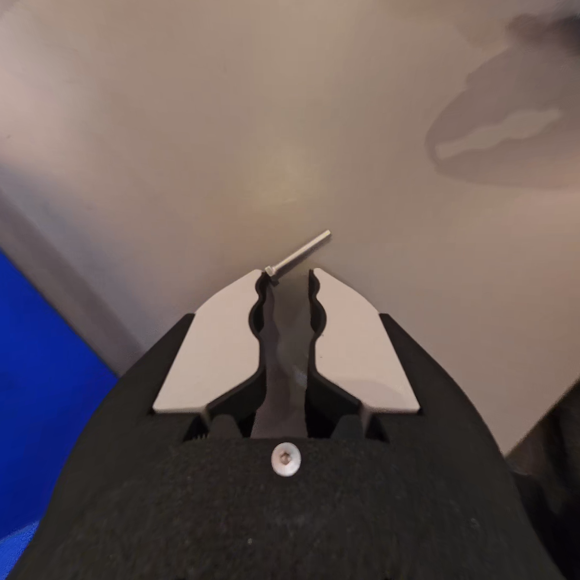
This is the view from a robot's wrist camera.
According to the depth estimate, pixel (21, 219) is 0.155 metres from the camera.
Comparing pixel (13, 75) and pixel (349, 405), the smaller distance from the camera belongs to pixel (349, 405).
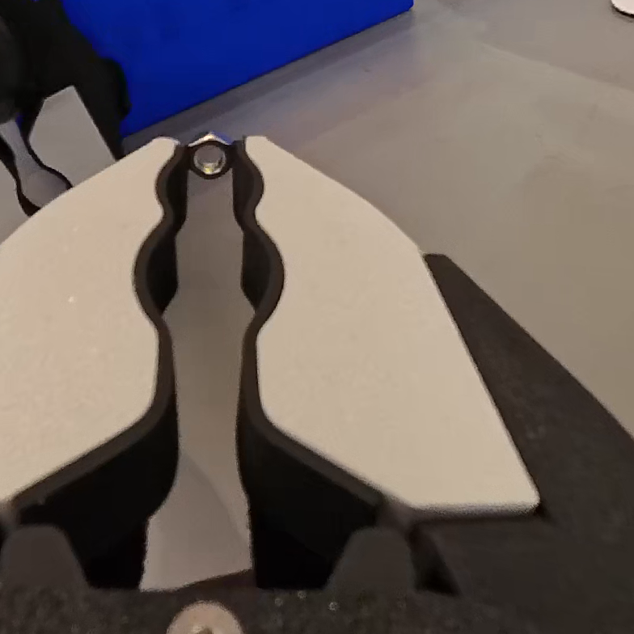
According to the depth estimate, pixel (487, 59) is 0.375 metres from the camera.
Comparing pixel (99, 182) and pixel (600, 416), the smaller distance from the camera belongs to pixel (600, 416).
